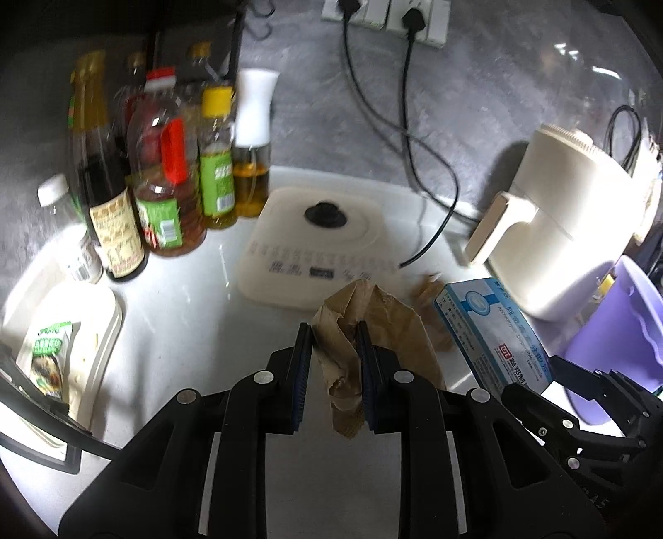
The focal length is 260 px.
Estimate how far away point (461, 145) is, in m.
0.347
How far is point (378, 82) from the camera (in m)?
0.293
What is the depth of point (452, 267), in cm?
34.7
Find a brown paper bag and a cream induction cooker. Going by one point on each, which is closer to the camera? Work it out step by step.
Brown paper bag: at (394, 326), depth ≈ 13.6 cm
Cream induction cooker: at (311, 242), depth ≈ 29.0 cm
Depths: 13.6 < 29.0
Closer: brown paper bag
